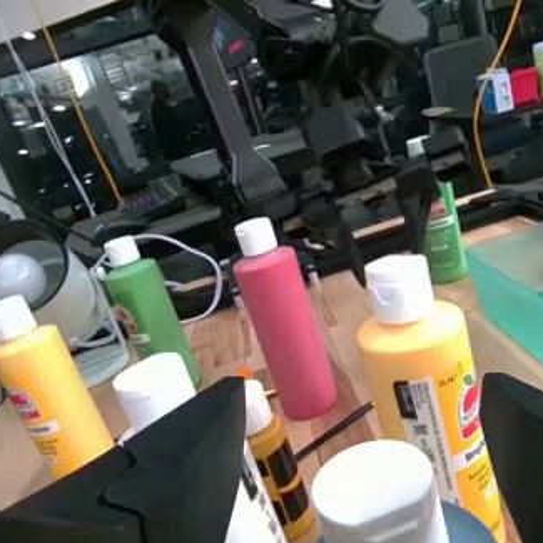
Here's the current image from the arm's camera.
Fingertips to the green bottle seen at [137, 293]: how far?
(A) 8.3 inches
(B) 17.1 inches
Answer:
(B) 17.1 inches
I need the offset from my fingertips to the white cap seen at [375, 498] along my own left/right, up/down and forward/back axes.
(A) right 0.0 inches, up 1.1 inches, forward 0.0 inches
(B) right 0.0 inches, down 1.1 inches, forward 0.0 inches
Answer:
(B) right 0.0 inches, down 1.1 inches, forward 0.0 inches
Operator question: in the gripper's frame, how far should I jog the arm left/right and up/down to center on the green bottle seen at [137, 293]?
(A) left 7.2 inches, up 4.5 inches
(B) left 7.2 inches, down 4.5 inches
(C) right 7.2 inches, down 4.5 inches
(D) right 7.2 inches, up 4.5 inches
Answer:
(B) left 7.2 inches, down 4.5 inches
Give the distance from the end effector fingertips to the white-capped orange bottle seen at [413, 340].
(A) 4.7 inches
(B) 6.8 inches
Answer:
(A) 4.7 inches
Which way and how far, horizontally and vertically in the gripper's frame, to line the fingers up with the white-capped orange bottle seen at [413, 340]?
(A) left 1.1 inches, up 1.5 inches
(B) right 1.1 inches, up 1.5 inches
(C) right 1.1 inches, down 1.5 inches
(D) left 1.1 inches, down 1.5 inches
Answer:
(C) right 1.1 inches, down 1.5 inches
